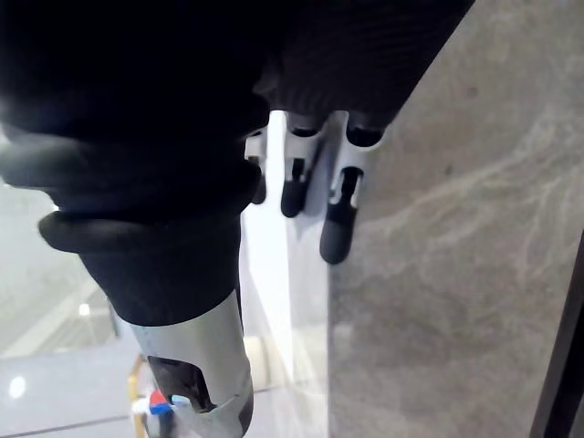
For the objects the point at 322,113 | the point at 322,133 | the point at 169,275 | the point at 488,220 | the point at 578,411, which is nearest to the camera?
the point at 169,275

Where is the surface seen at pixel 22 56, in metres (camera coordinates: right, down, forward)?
(-0.035, -0.023, 0.035)

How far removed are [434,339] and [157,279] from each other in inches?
7.94

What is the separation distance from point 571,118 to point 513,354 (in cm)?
18.1

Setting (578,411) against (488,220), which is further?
(578,411)

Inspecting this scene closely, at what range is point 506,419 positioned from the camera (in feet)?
0.768

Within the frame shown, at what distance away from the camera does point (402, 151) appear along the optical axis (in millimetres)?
163

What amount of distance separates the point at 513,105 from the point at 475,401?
0.222m

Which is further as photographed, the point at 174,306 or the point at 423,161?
the point at 423,161

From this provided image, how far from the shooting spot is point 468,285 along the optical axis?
19.4 centimetres

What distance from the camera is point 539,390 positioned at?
0.238 m

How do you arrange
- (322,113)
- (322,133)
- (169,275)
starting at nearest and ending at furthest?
1. (169,275)
2. (322,113)
3. (322,133)

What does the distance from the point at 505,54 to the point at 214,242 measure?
21.0 centimetres

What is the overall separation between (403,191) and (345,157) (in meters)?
0.063

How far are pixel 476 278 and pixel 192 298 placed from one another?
7.97 inches

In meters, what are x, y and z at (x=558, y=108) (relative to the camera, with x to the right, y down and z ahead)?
(0.182, -0.082, 0.183)

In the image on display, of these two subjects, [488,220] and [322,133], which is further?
[488,220]

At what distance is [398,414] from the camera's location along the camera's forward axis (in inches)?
7.92

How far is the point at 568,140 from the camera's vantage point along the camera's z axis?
0.190 metres

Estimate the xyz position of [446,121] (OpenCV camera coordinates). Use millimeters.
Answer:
(95, -64, 166)

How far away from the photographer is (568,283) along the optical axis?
21.9 cm

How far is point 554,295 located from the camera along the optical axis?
8.55 inches

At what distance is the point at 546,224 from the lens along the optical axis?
0.657 feet
